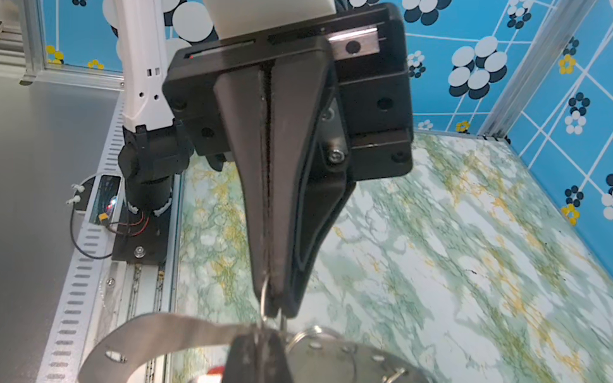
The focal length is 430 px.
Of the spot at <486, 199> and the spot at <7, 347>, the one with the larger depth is the spot at <486, 199>.
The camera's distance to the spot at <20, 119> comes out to 0.644 metres.
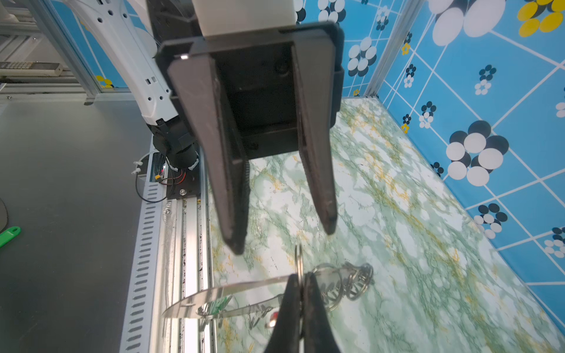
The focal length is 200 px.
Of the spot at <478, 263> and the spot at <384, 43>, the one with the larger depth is the spot at <384, 43>.
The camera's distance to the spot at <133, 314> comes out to 0.330 metres.
